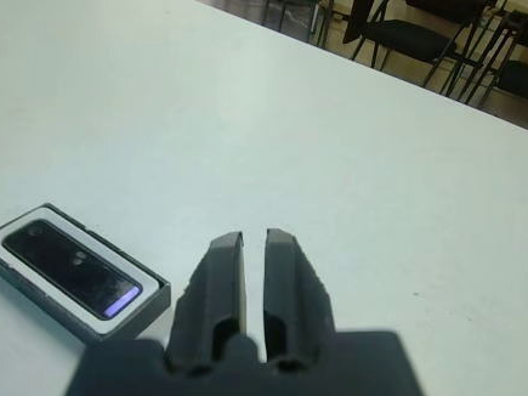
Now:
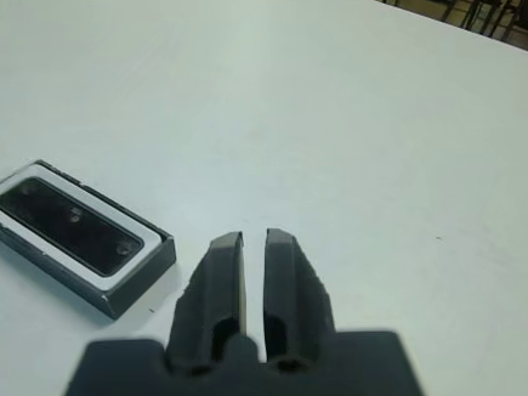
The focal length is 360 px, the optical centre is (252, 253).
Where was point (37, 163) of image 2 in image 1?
[44, 206]
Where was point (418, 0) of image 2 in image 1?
[405, 59]
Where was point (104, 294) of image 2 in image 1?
[102, 337]
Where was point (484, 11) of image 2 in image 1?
[467, 71]
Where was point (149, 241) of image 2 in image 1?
[148, 286]
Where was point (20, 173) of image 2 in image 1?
[28, 214]
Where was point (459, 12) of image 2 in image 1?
[443, 71]
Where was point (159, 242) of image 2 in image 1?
[157, 288]
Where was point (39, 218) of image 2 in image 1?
[44, 260]
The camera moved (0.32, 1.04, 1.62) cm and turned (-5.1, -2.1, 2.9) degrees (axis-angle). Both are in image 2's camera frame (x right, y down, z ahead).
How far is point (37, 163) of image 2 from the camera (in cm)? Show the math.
Match in image 1: (44, 206)
Lens distortion: small
Without the rotation = (44, 206) rotated by (5.1, 2.1, -2.9) degrees = (56, 185)
Disparity in y = 185 − 163 = 22 px
Pixels from centre = 185 − 253 = -68 px
Depth = (focal length × move down − pixels from centre × move ahead) ÷ disparity = (360 × 1.04 − (-68) × 1.62) ÷ 22 = (374.4 − (-110.16)) ÷ 22 = 484.56 ÷ 22 = 22.0 cm
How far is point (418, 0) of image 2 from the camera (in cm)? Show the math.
Match in image 1: (405, 59)
Lens distortion: small
Without the rotation = (405, 59) rotated by (5.1, 2.1, -2.9) degrees = (418, 3)
Disparity in y = 3 − 0 = 3 px, too small to triangulate
Depth by eye ≈ 216.5 cm
